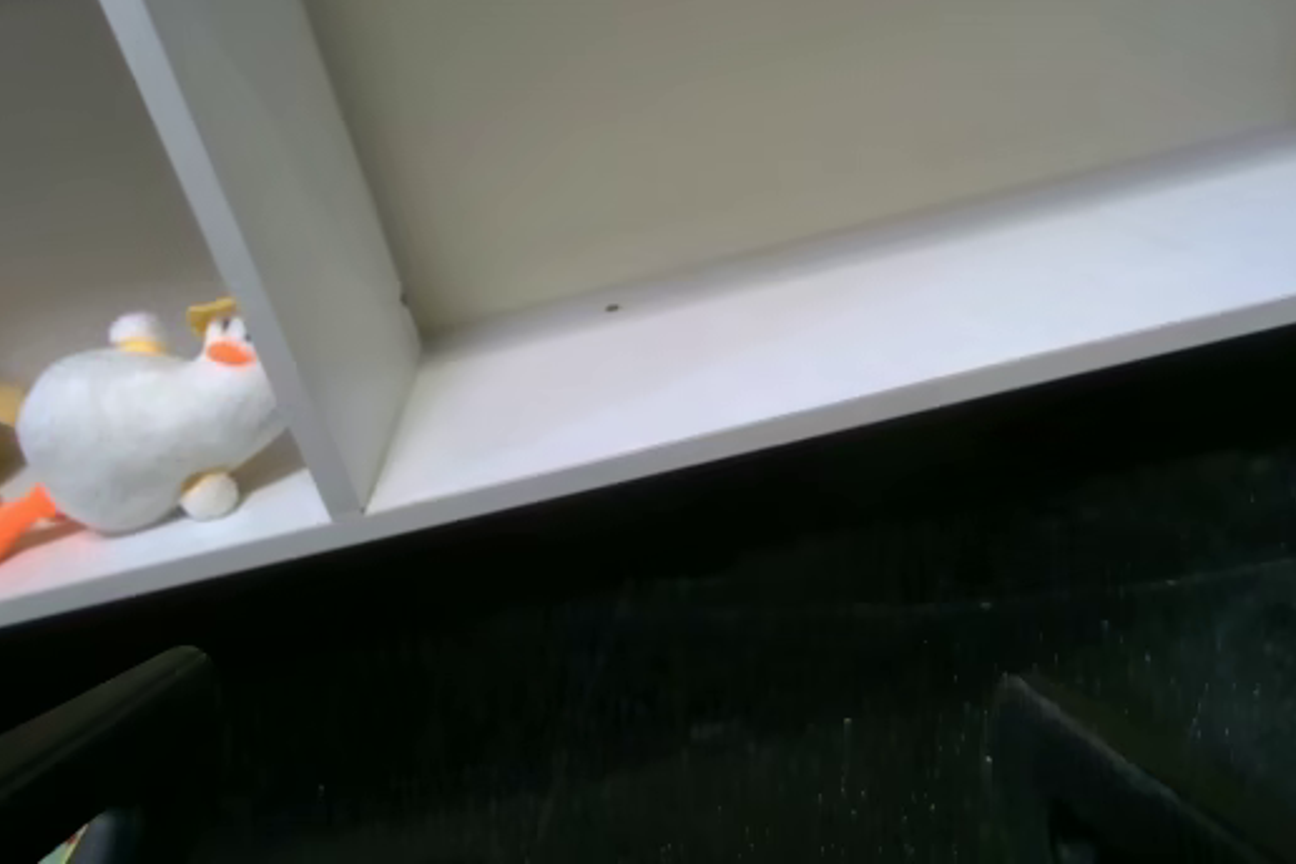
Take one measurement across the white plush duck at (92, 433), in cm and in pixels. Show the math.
Real size ≈ 7.4 cm
Endpoints: (73, 354), (116, 530)
Size in pixels = sqrt((116 - 73)^2 + (530 - 354)^2) = 181 px
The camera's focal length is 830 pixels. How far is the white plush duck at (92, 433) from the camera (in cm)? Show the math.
Depth = focal length * real size / size in pixels = 830 * 7.4 / 181 = 33.9 cm
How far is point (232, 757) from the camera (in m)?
0.34
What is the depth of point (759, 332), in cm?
38.5
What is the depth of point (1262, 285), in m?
0.32
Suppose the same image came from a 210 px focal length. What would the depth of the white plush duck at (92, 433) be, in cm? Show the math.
Depth = focal length * real size / size in pixels = 210 * 7.4 / 181 = 8.6 cm
